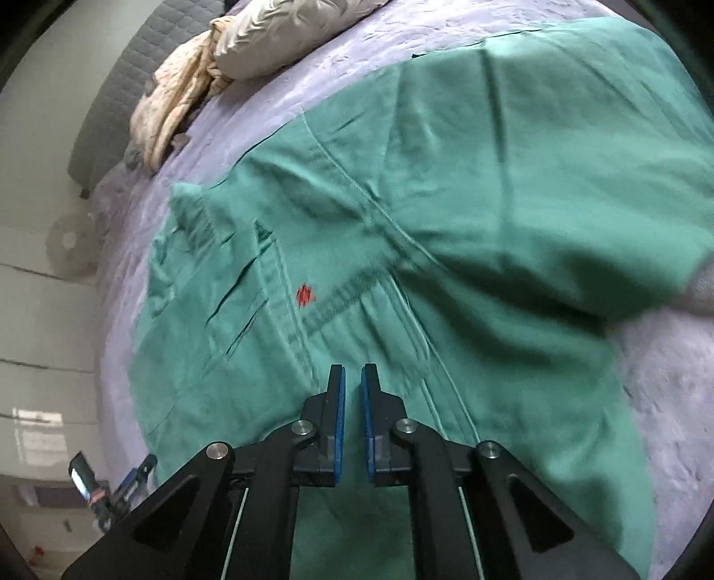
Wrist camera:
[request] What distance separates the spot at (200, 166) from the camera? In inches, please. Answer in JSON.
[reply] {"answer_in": 12.8}
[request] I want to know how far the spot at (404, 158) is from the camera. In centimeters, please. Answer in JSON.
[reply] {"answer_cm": 11.7}
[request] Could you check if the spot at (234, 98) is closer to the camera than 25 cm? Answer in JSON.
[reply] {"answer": false}
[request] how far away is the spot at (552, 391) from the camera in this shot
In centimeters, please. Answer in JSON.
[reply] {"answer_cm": 7.5}
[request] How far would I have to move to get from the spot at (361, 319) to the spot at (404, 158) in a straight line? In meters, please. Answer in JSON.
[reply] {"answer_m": 0.081}
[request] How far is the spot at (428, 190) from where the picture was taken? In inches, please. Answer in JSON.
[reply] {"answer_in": 4.3}
